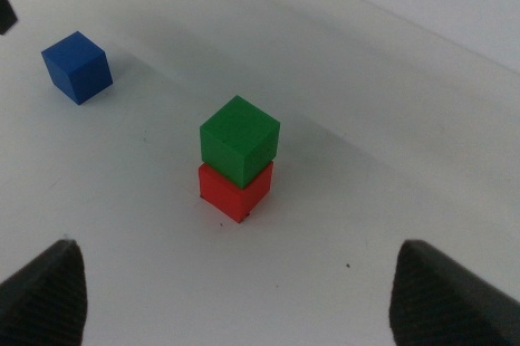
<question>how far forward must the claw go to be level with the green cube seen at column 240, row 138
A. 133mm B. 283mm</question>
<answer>B</answer>
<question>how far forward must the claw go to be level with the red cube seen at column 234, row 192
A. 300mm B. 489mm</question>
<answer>A</answer>
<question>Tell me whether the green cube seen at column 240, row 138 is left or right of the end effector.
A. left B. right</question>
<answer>B</answer>
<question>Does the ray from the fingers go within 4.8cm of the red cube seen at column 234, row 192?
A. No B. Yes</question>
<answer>A</answer>
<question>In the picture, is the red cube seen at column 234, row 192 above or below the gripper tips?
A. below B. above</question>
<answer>B</answer>
